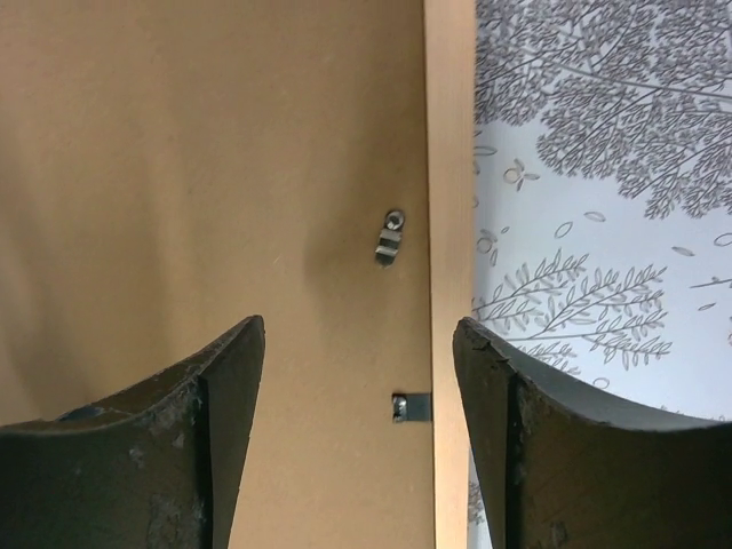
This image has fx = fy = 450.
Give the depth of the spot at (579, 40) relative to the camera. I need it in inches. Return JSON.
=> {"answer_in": 5.9}
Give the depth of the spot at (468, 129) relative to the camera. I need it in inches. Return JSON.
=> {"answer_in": 5.9}
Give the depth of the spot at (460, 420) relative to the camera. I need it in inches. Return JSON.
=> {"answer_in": 7.3}
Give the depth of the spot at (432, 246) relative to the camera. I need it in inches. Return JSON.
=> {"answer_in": 6.4}
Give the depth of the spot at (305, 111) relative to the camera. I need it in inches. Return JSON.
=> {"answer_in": 6.5}
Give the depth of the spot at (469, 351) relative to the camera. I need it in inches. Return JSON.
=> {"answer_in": 5.1}
